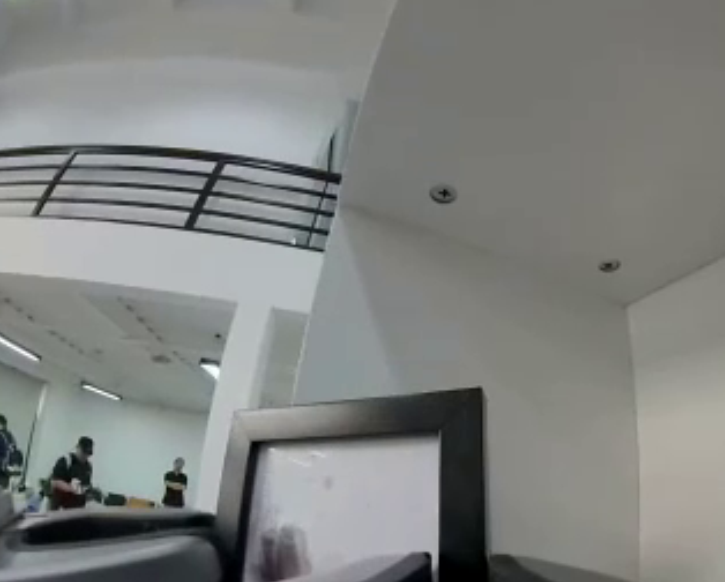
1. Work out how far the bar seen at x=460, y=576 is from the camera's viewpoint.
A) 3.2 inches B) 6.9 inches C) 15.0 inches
A)
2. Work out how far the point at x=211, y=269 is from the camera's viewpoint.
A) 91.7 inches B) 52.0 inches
A)
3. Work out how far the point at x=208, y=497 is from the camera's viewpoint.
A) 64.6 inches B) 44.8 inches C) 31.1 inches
A)
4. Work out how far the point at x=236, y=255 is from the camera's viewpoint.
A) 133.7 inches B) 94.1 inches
B)
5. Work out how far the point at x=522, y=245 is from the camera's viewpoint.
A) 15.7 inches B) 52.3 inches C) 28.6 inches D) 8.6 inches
D)
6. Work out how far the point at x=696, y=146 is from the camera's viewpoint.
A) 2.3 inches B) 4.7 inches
B)
